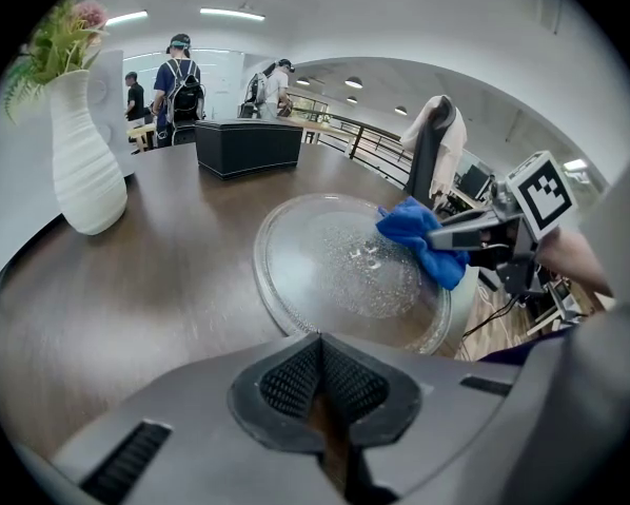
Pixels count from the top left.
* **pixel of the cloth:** (420, 233)
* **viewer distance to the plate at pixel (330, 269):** 16.3 cm
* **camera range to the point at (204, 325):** 10.2 cm
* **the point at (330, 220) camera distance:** 22.3 cm
